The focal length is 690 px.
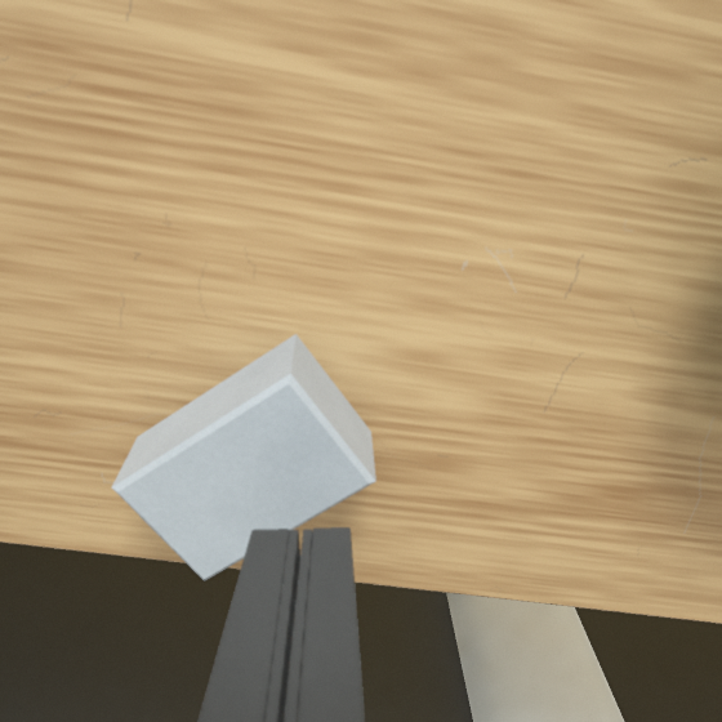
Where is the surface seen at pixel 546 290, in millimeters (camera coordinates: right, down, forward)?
(33, -12, 121)

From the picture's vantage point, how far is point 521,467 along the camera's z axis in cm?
13.6

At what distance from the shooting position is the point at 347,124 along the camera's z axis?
0.358 feet

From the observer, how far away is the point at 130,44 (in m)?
0.10

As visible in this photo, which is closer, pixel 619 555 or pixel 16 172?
pixel 16 172

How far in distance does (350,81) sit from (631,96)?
0.146 feet

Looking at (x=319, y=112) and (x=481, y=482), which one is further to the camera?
(x=481, y=482)

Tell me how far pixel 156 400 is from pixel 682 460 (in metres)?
0.10

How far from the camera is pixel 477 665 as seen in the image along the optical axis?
0.42 meters

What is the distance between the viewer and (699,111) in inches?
4.34

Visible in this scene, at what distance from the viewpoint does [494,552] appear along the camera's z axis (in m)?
0.14

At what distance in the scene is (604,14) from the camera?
0.10 meters

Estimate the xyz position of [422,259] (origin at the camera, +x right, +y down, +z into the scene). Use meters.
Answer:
(0.011, -0.017, 0.118)

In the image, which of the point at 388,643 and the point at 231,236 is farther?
the point at 388,643

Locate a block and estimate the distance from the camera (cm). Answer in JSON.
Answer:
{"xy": [248, 459], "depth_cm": 11.2}

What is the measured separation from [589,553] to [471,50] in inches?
4.00

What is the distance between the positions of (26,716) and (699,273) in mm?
389

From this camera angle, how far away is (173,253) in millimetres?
116
